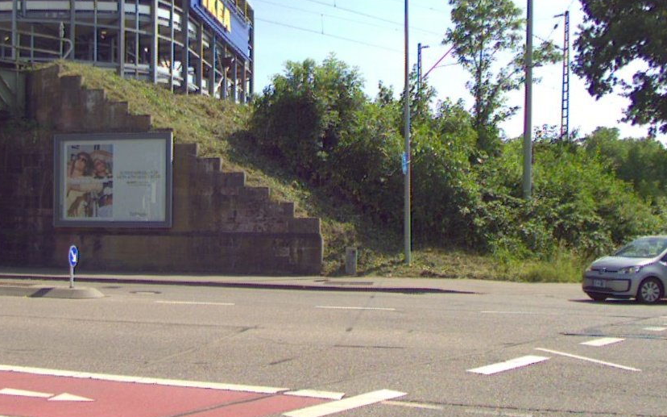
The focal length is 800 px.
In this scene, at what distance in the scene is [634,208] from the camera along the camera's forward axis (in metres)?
27.7

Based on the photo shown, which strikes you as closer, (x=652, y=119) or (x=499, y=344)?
(x=499, y=344)

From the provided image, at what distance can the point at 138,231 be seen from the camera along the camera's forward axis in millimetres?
24086

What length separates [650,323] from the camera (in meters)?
13.6

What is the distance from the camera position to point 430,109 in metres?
29.5

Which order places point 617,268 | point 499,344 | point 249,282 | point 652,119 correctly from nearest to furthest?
point 499,344 → point 617,268 → point 249,282 → point 652,119

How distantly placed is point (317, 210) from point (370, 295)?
7216 millimetres

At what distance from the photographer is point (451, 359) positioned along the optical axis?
30.4ft

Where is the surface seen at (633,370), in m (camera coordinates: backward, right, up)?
(-9.04, 3.06, -1.63)

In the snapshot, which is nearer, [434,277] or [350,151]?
[434,277]

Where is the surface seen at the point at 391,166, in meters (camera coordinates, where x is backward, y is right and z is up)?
(-26.76, 1.76, 1.31)

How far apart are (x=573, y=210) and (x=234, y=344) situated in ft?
62.2

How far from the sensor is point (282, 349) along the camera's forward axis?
9530 mm

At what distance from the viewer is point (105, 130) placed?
24289 millimetres

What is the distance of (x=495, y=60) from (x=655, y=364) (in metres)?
28.6

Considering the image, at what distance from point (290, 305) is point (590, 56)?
39029 mm

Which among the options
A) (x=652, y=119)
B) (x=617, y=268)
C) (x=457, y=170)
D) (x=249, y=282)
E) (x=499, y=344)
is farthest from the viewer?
(x=652, y=119)

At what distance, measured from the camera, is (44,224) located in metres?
24.4

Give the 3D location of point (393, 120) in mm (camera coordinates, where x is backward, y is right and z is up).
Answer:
(-30409, 2072, 3080)

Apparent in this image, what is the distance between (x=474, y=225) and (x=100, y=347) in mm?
18423

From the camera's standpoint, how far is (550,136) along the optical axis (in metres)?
40.7

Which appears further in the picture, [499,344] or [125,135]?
[125,135]

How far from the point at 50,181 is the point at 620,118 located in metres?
37.1
